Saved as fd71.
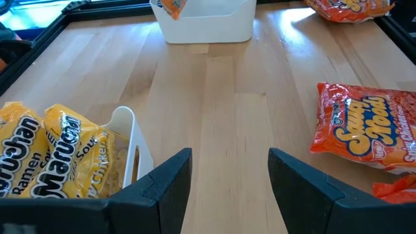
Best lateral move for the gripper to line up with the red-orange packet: right.
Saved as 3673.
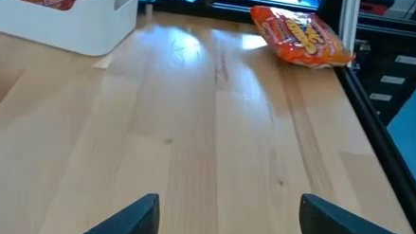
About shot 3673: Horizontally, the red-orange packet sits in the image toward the right.
